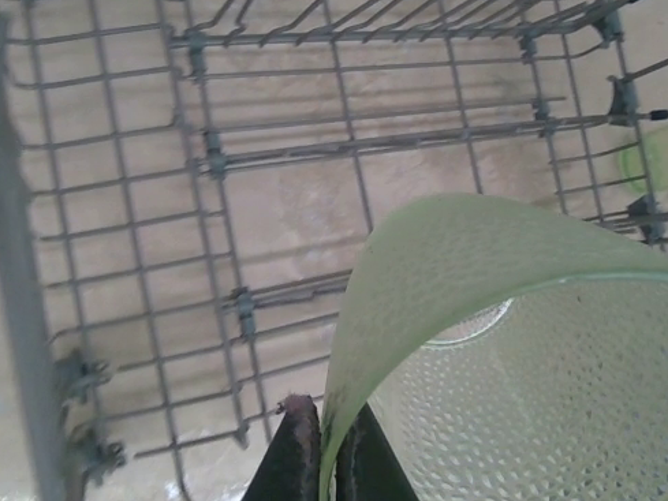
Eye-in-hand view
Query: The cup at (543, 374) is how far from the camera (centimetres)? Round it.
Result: Close to 14 centimetres.
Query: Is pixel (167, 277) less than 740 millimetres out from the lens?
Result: yep
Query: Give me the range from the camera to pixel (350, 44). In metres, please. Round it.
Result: Looks like 0.46 metres.
